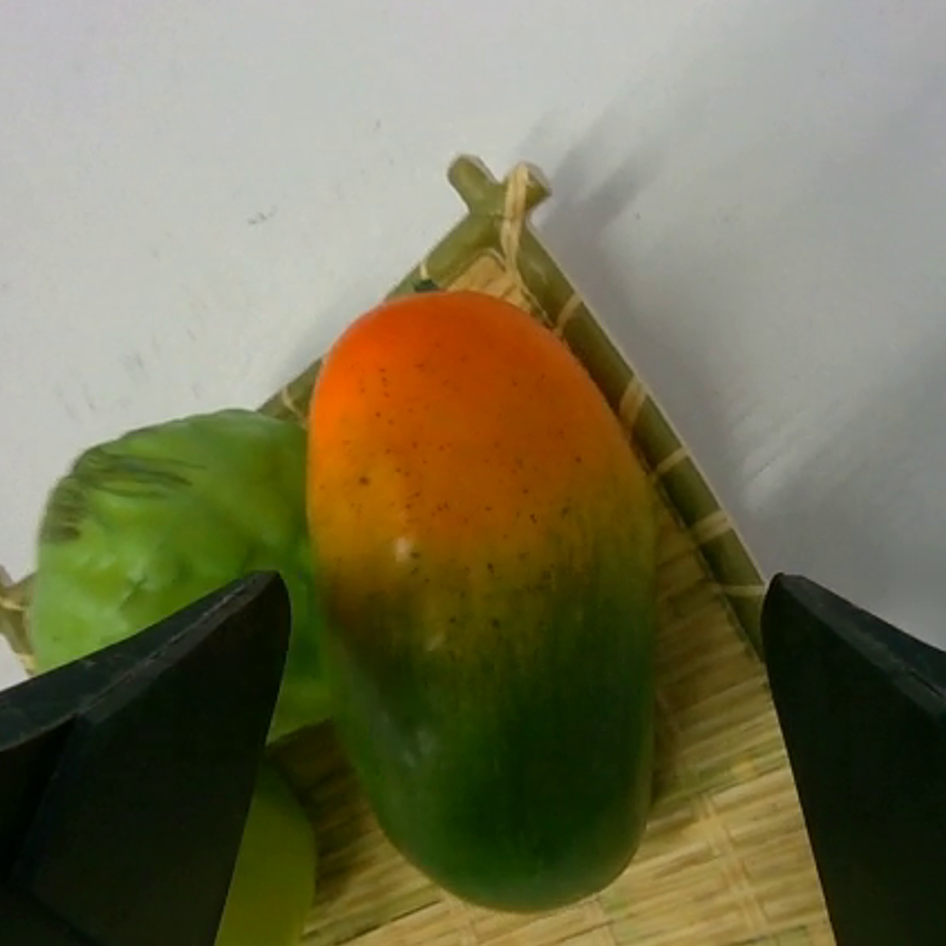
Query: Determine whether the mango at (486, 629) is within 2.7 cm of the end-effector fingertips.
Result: yes
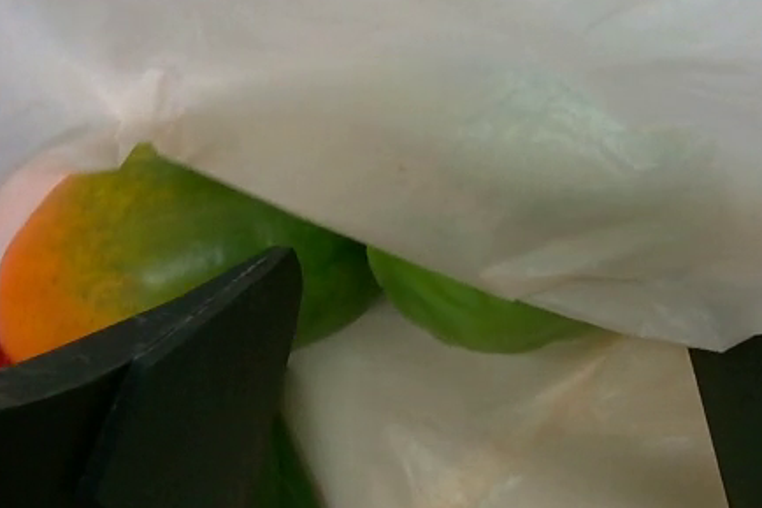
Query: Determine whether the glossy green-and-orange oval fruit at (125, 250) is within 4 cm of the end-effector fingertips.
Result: no
